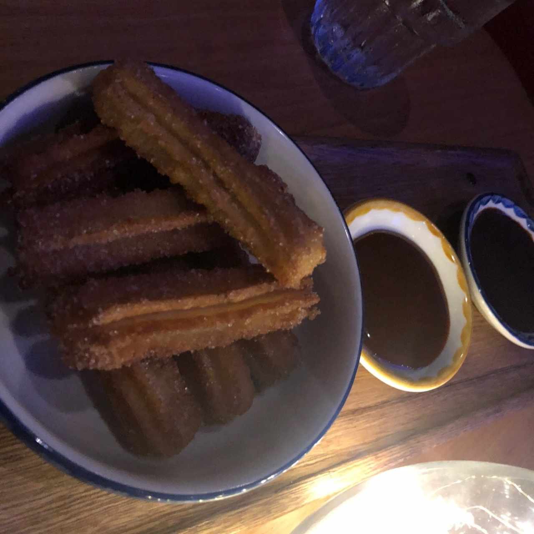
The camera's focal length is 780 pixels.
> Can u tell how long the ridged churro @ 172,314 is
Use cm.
It comes to about 9.0 centimeters.
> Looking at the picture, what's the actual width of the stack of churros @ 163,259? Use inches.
Somewhere near 5.0 inches.
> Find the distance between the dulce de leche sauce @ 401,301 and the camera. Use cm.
I'd estimate 38.1 centimeters.
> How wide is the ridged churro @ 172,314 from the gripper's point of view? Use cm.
It measures about 2.7 centimeters.
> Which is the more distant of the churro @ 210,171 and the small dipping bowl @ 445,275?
Looks like the small dipping bowl.
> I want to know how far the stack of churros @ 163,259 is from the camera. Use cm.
Depth: 28.6 centimeters.
